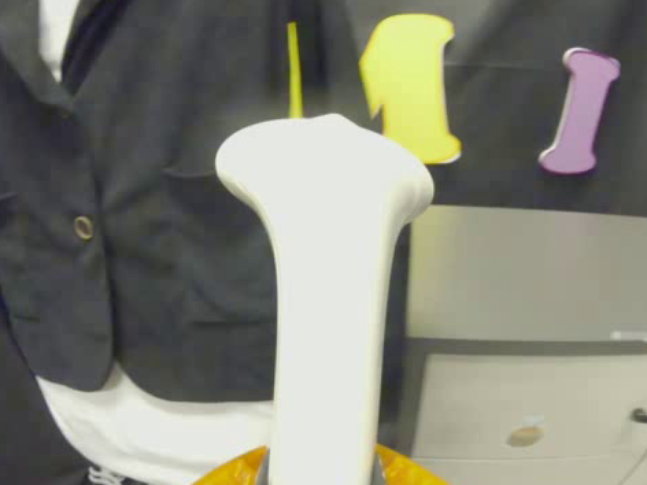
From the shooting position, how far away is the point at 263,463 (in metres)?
0.116

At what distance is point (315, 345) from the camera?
0.126m

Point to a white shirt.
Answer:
(155, 434)

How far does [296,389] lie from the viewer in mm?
120

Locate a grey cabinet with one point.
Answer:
[602,351]

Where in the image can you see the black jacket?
[136, 132]

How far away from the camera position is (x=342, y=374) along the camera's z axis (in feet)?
0.397

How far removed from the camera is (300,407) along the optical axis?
116 millimetres

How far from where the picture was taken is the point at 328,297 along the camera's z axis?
133mm

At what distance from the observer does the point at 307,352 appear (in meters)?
0.125

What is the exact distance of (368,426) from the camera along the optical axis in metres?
0.115

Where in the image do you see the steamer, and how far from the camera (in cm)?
(325, 351), 12.5 cm
